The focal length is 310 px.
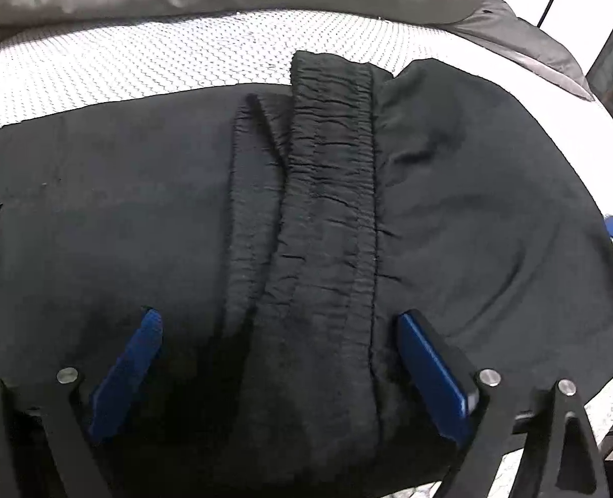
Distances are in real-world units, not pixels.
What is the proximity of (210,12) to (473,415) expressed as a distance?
0.476 m

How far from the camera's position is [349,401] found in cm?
10.6

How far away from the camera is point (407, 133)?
0.157 meters

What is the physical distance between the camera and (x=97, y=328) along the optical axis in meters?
0.106

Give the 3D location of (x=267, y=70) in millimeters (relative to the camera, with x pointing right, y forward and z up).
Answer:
(-35, 262, 171)

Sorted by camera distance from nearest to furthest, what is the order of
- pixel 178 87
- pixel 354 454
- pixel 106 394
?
pixel 106 394, pixel 354 454, pixel 178 87

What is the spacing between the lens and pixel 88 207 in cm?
13.1

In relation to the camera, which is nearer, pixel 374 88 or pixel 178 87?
pixel 374 88

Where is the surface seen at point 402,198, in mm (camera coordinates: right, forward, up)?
(46, 145, 24)

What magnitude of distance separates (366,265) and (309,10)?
422 millimetres

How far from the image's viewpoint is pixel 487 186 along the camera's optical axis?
0.501 feet

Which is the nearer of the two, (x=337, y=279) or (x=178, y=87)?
(x=337, y=279)

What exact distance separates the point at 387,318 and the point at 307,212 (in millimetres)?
56

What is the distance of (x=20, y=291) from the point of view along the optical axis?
0.342 ft

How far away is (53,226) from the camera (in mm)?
123

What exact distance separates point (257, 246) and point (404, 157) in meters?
0.088

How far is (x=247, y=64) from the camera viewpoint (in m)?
0.260

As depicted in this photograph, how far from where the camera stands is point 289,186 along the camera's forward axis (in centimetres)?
13.5

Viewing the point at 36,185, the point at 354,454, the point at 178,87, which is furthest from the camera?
the point at 178,87

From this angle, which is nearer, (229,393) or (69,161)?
(229,393)

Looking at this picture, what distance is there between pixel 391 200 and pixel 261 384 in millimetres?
99

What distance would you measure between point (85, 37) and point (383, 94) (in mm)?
377

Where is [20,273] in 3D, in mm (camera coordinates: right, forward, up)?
(-144, 108, -15)
